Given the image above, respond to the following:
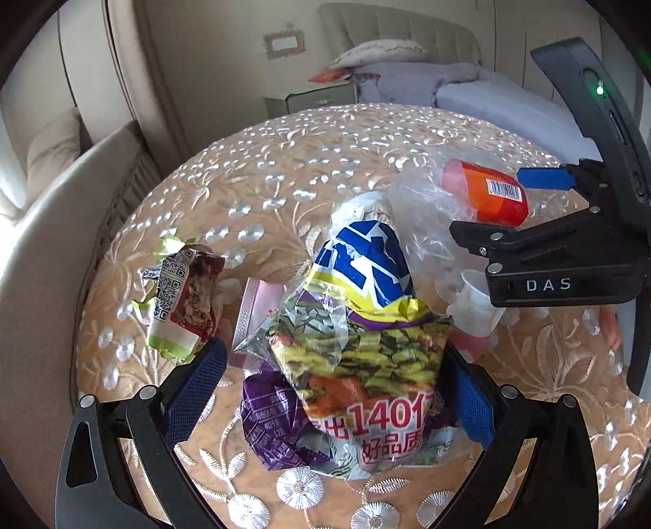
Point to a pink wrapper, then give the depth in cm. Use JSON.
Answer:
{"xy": [256, 309], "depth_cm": 12.8}

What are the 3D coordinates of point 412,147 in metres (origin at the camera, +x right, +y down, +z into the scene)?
(0.115, -0.166, 0.292)

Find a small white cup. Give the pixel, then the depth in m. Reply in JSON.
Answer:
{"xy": [474, 305], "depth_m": 0.105}

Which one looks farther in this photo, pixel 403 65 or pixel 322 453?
pixel 403 65

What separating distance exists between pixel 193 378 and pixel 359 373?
2.31 inches

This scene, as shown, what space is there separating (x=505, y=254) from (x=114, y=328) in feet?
0.951

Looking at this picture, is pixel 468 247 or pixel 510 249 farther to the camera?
pixel 468 247

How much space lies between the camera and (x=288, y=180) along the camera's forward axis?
26.3 centimetres

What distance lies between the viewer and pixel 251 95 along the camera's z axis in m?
1.245

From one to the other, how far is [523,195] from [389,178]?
140mm

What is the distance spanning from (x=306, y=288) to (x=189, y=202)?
259 mm

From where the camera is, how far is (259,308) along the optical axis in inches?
5.04

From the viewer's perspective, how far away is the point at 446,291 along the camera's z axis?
6.02 inches

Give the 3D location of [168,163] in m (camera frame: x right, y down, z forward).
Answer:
(-0.640, -0.439, 0.798)

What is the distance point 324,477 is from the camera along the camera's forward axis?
0.093m

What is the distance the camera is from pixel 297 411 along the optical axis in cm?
7.4

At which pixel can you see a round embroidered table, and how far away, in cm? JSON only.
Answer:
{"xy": [309, 171], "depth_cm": 27.1}

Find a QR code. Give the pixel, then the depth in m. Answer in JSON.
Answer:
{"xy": [164, 304], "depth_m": 0.103}

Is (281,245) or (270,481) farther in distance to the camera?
(281,245)

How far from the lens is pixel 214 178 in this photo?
0.974 feet

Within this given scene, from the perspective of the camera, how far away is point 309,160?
289mm
